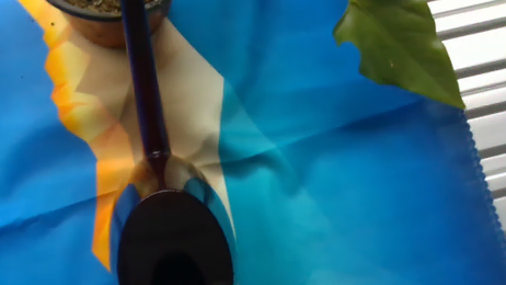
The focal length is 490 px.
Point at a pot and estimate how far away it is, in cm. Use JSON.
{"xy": [108, 37], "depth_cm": 43.1}
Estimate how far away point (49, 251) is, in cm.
45.1
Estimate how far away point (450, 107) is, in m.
0.471
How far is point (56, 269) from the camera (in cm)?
45.0
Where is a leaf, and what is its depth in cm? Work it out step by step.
Pixel: (386, 22)
Opposite edges: (361, 59), (435, 28)
Apparent size = √((435 − 361)² + (59 − 28)²) = 80 px
Actual size ≈ 6.4 cm
Depth = focal length × actual size / apparent size = 490 × 6.4 / 80 = 39.2 cm
